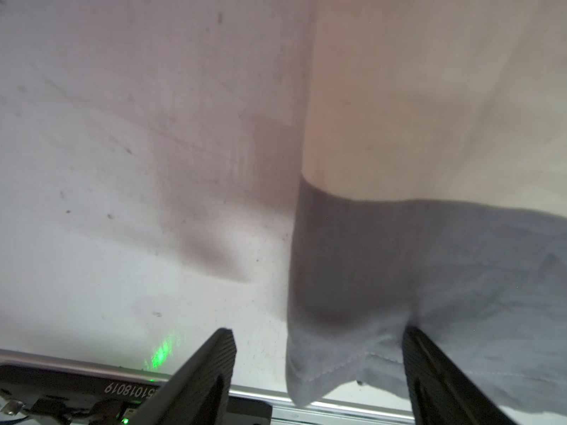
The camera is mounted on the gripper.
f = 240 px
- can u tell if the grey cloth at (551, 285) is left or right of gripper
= right
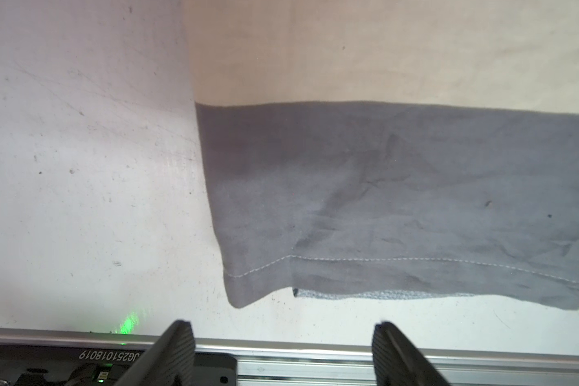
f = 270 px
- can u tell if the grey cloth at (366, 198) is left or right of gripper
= right
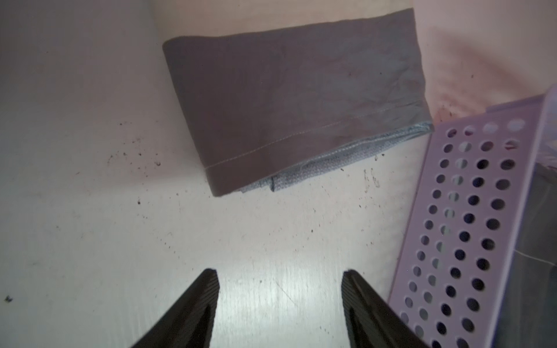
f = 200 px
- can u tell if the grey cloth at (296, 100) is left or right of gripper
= right
